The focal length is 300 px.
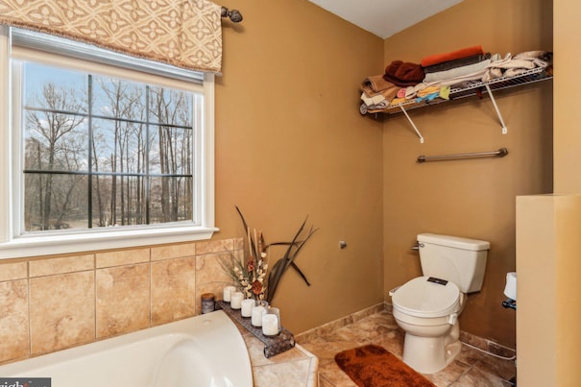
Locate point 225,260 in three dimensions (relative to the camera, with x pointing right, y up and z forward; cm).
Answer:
(-41, -42, 184)

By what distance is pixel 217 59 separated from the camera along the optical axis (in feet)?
5.62

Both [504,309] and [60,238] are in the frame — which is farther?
[504,309]

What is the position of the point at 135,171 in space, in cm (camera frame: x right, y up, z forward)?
(-87, 12, 167)

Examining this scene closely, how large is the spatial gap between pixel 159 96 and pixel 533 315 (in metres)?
2.15

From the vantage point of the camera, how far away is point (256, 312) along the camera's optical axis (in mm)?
1527

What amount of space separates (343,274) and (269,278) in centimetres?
79

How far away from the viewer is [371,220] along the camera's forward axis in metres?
2.73

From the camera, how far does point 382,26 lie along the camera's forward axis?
8.57 ft

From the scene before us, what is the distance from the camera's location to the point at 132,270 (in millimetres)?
1539

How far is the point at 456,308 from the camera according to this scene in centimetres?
187

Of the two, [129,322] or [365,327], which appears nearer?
[129,322]

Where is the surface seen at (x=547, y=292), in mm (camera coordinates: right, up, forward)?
(1053, -405, 1203)

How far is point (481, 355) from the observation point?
6.84 ft

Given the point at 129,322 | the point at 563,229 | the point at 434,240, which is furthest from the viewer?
the point at 434,240

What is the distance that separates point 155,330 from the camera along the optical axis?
4.91 ft

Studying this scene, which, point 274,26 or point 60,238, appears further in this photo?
point 274,26

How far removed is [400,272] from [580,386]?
1351 mm

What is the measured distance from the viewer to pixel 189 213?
184cm

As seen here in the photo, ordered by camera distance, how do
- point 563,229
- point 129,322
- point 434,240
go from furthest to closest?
point 434,240 > point 129,322 > point 563,229

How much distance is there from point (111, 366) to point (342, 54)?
2.57 metres

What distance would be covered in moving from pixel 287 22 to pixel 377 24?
0.93 metres

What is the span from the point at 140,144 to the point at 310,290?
1.57 meters
